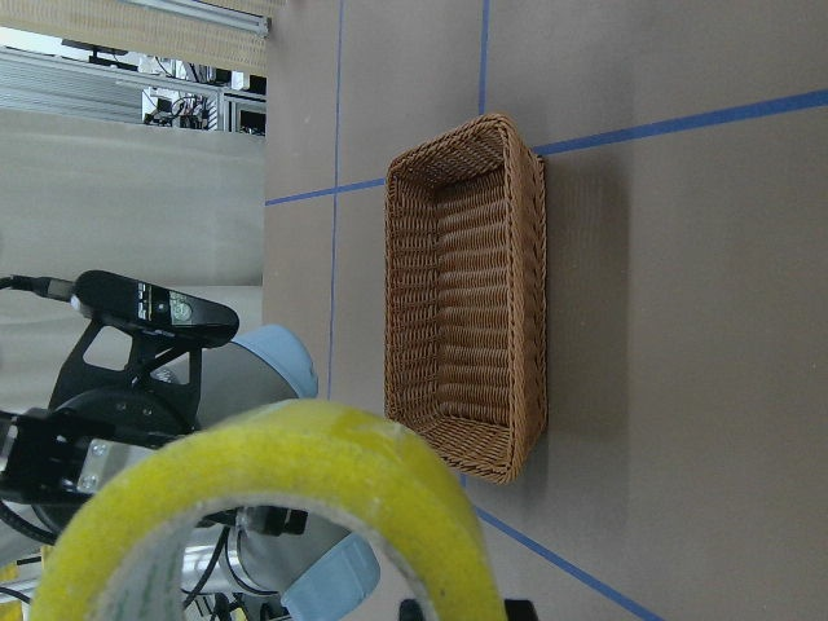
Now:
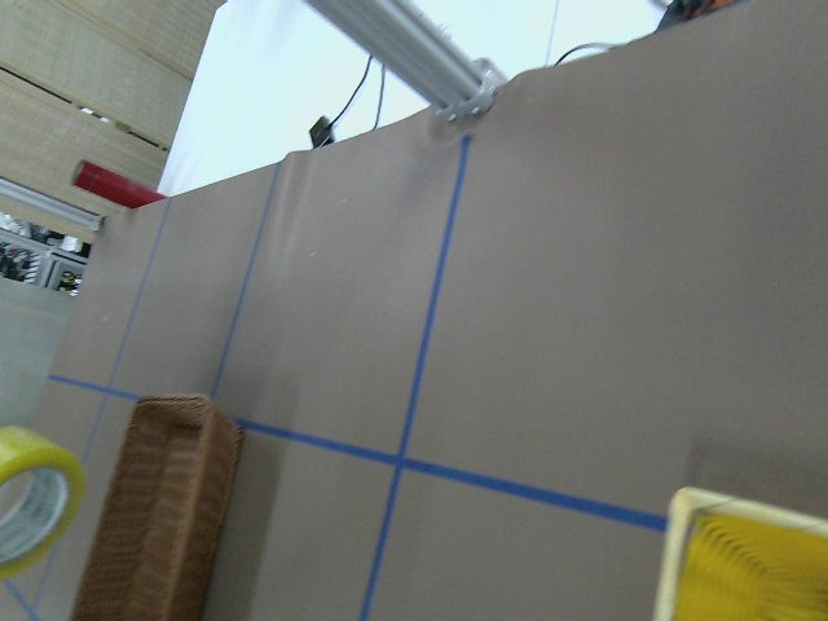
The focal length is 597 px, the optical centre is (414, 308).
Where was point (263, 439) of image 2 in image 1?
[579, 157]
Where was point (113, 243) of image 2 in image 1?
[288, 38]
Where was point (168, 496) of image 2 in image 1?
[457, 265]
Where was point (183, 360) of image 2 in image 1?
[422, 115]
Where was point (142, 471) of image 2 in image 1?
[417, 246]
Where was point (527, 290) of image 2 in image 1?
out of view
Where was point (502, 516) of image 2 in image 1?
out of view
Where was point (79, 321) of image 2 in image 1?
[279, 137]
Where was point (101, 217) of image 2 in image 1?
[266, 19]
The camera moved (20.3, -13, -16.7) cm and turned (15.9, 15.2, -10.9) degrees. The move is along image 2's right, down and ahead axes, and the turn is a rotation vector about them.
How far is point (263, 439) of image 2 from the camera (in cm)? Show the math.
In image 1: (579, 157)
Lens distortion: small
Without the rotation = (579, 157) rotated by (-15.9, -15.2, 10.9) degrees = (423, 345)
Parallax in x = 423 − 263 = 160 px
Pixels from centre = 423 − 414 = 9 px
Depth = (focal length × move right − pixels from centre × move ahead) ÷ parallax = (597 × 20.3 − 9 × (-16.7)) ÷ 160 = (12119.1 − (-150.3)) ÷ 160 = 12269.4 ÷ 160 = 76.7 cm
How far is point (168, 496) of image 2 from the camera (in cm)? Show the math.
In image 1: (457, 265)
Lens distortion: small
Without the rotation = (457, 265) rotated by (-15.9, -15.2, 10.9) degrees = (288, 427)
Parallax in x = 288 − 168 = 120 px
Pixels from centre = 288 − 414 = -126 px
Depth = (focal length × move right − pixels from centre × move ahead) ÷ parallax = (597 × 20.3 − (-126) × (-16.7)) ÷ 120 = (12119.1 − 2104.2) ÷ 120 = 10014.9 ÷ 120 = 83.5 cm
